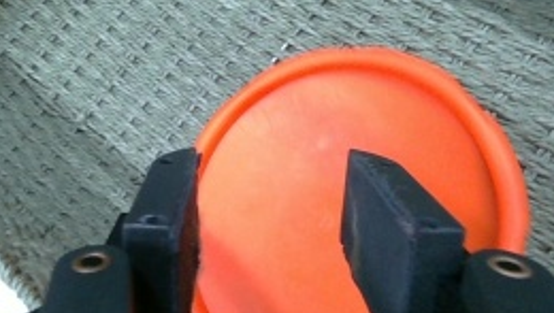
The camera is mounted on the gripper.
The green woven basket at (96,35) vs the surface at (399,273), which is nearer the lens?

The surface at (399,273).

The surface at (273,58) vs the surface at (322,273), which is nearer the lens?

The surface at (322,273).

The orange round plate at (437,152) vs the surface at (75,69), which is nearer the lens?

The orange round plate at (437,152).

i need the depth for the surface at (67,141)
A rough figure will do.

Around 26 centimetres.

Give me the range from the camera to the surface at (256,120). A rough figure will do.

Around 22 centimetres.

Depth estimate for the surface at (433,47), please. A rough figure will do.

Around 24 centimetres.

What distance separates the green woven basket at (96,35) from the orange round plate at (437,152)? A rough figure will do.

Around 20 centimetres.

